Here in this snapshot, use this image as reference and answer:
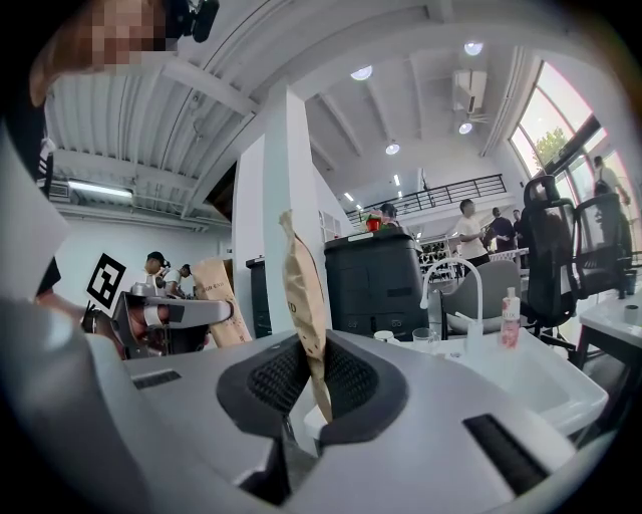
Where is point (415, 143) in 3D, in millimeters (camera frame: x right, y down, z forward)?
(3402, -3972, 4136)

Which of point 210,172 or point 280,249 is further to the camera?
point 210,172

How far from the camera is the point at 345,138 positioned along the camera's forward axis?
438.7 centimetres

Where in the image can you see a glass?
(424, 335)

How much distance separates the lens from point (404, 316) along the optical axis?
0.667 metres

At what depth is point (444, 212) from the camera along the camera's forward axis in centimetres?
431.8

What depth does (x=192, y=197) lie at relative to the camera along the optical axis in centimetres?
210.5

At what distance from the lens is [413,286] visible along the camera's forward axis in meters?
0.674

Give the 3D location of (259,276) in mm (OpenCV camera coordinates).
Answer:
(-506, 185, 1190)

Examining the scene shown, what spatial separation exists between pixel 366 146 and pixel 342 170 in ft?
4.508

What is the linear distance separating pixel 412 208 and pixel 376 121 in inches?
130.72

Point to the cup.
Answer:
(383,337)

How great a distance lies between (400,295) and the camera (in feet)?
2.255

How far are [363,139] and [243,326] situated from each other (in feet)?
20.105

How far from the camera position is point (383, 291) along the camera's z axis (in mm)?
724

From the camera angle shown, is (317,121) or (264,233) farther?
(317,121)

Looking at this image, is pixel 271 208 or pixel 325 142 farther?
pixel 325 142

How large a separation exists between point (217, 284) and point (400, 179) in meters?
6.762

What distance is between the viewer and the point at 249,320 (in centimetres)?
128.9
